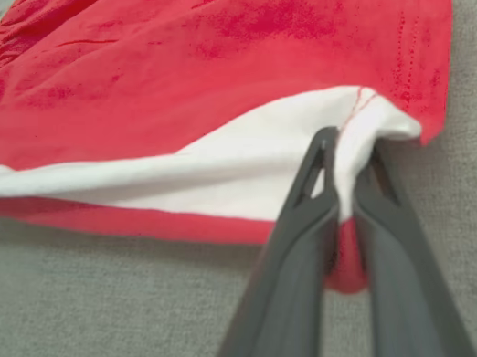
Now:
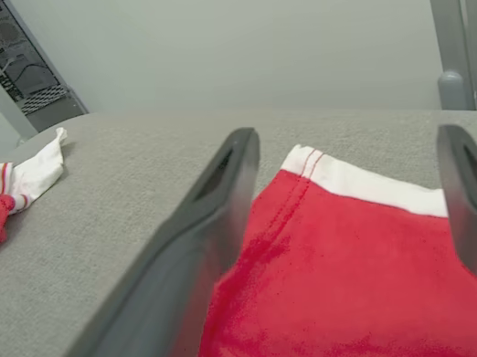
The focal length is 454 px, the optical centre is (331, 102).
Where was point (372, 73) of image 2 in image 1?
out of view
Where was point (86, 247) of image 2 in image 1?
hidden
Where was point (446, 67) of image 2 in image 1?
out of view
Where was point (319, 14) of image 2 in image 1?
out of view
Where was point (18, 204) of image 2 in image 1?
out of view
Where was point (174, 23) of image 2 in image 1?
out of view
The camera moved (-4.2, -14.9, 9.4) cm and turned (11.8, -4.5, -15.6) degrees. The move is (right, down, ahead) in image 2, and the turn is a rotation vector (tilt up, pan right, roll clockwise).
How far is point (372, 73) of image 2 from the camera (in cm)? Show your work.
Same point in image 1: out of view, so can't triangulate
Estimated depth ≈ 71.7 cm
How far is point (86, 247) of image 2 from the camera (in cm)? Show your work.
Same point in image 1: hidden, so can't triangulate
Estimated depth ≈ 33.9 cm
